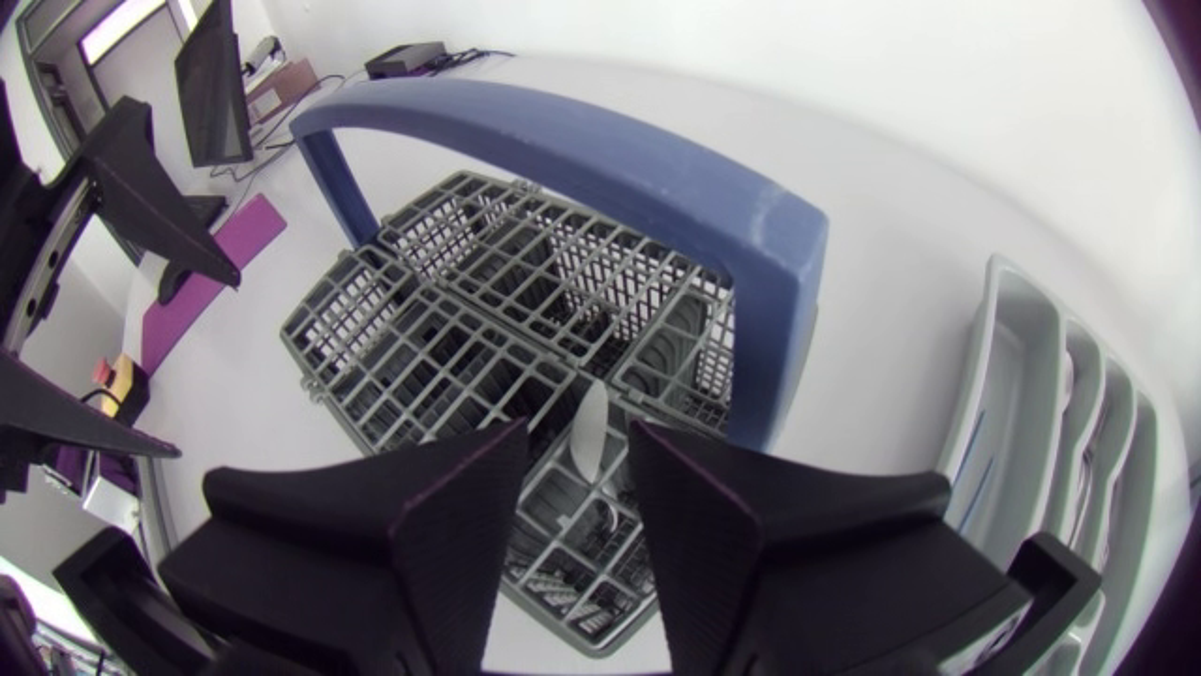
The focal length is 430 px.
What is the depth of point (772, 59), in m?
0.472
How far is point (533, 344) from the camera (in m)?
0.157
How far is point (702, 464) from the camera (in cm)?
6.6
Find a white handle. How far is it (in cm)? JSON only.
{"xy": [586, 430], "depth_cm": 12.4}
